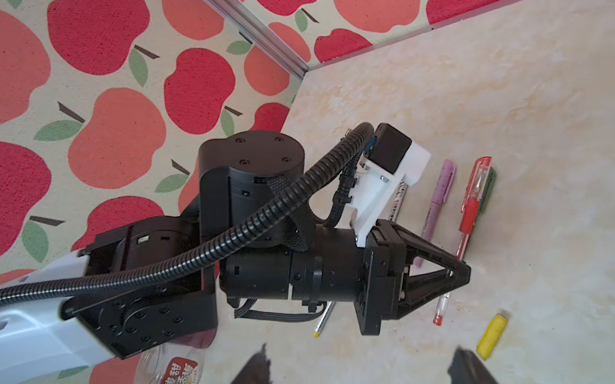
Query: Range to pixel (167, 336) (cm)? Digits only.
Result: 25.4
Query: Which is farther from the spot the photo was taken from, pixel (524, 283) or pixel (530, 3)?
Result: pixel (530, 3)
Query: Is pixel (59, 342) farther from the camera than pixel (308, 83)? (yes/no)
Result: No
